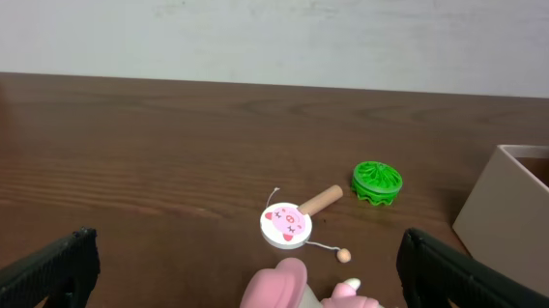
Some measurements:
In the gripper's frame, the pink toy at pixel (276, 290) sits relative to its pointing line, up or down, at 10.6 cm down.
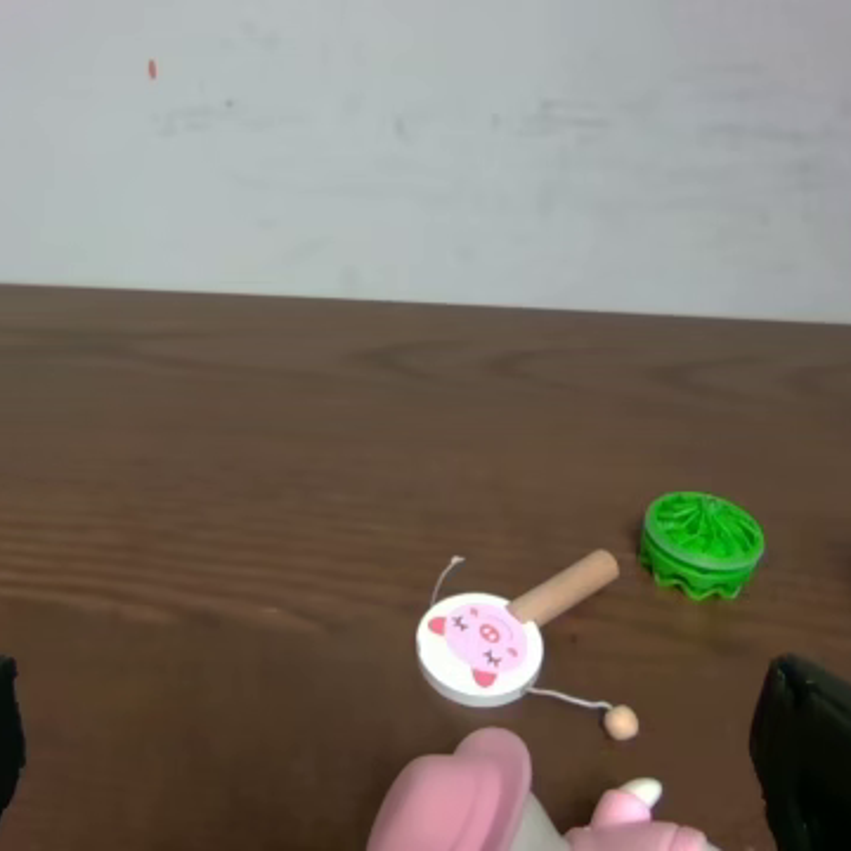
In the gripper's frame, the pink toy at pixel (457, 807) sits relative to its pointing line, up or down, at 10.6 cm down.
